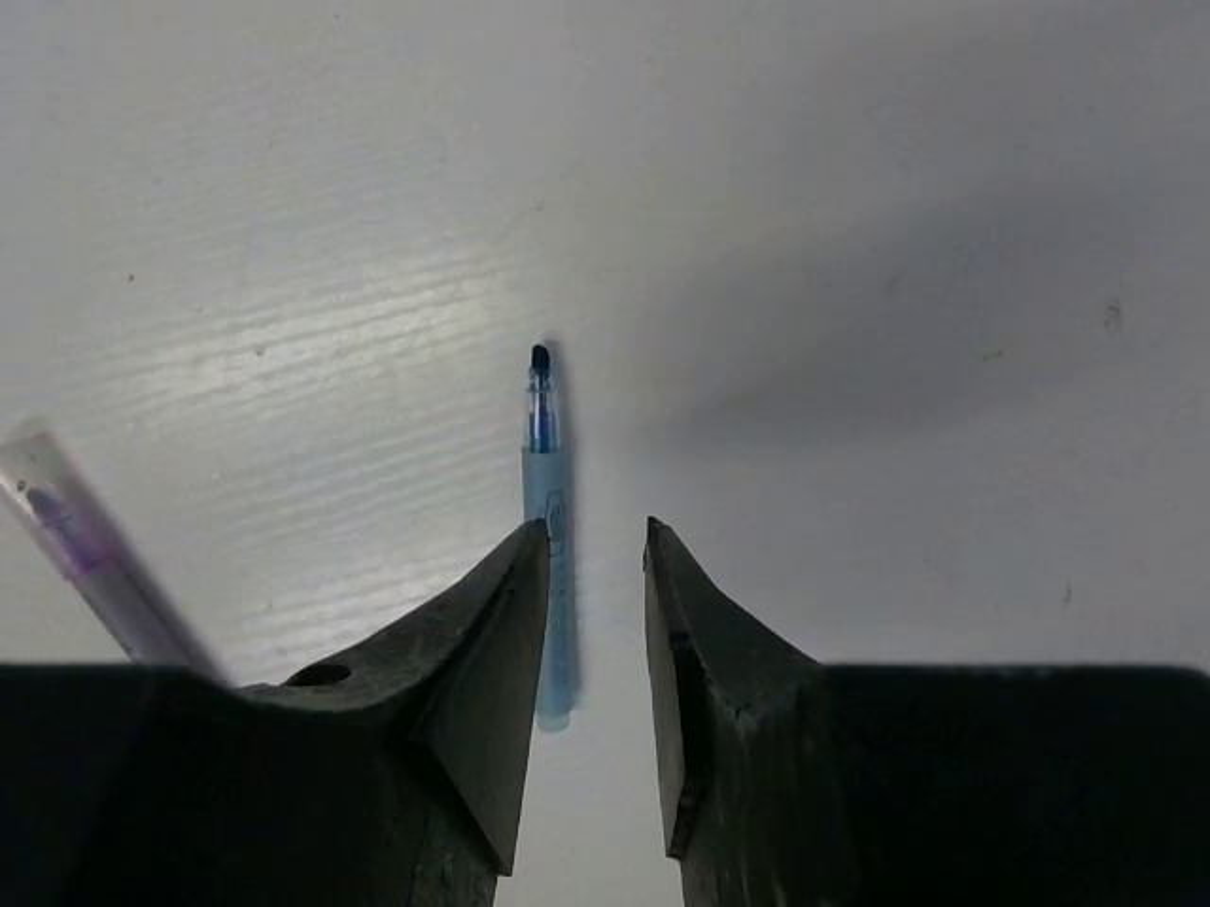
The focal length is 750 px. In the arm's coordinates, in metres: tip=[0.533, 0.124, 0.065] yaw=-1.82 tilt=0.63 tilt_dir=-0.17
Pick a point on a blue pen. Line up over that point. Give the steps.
Blue pen: at (543, 467)
Going straight down, the gripper lands at: (609, 480)
Offset right in the image ≈ -0.016 m
Offset up in the image ≈ 0.004 m
Image right, in the arm's axes = (cos(yaw), sin(yaw)) = (cos(-1.82), sin(-1.82)) = (-0.247, -0.969)
Image up, in the arm's axes = (-sin(yaw), cos(yaw)) = (0.969, -0.247)
Move = offset right · image right + offset up · image up = -0.016 · (-0.247, -0.969) + 0.004 · (0.969, -0.247) = (0.008, 0.015) m
Target = tip + move = (0.533, 0.124) + (0.008, 0.015) = (0.541, 0.139) m
Length of the move = √(0.008² + 0.015²) = 0.017 m
Lined up already (within 0.02 m)? 0.017 < 0.02, so yes
